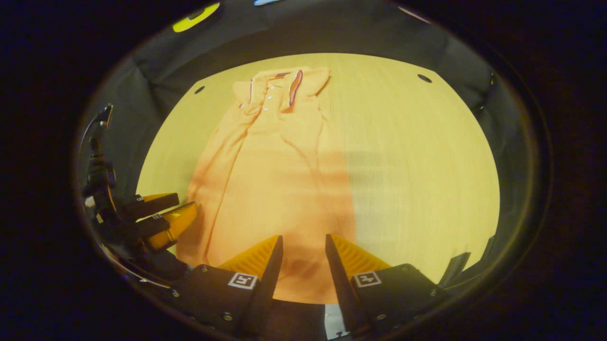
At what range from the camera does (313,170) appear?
208 millimetres

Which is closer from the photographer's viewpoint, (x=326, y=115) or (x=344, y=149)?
(x=344, y=149)

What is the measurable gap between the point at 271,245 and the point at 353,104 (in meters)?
0.294

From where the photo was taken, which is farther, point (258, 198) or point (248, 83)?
point (248, 83)

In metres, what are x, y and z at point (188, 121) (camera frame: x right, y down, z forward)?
(-0.349, -0.180, 0.330)

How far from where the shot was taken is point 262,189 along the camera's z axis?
207mm

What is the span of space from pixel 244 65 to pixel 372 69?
0.499 m

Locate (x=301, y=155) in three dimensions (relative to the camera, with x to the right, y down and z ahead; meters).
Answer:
(-0.004, -0.032, 0.219)

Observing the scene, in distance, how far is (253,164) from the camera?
0.737ft

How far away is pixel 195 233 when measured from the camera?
0.189 metres

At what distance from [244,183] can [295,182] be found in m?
0.078

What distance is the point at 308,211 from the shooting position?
187 mm

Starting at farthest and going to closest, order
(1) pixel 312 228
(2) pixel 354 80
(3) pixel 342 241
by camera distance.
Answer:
(2) pixel 354 80, (1) pixel 312 228, (3) pixel 342 241

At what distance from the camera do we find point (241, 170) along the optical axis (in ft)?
0.733

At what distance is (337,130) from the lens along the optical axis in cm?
23.4

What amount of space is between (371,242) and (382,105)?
11.05 inches

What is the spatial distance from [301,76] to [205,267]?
416 millimetres

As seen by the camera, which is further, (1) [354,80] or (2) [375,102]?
(1) [354,80]

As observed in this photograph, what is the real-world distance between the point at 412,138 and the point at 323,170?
6.87 inches

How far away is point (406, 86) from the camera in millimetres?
276

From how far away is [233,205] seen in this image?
20.3 centimetres

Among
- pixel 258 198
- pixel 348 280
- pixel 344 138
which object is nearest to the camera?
pixel 348 280

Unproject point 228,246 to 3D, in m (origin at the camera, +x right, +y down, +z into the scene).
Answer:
(-0.111, 0.120, 0.179)
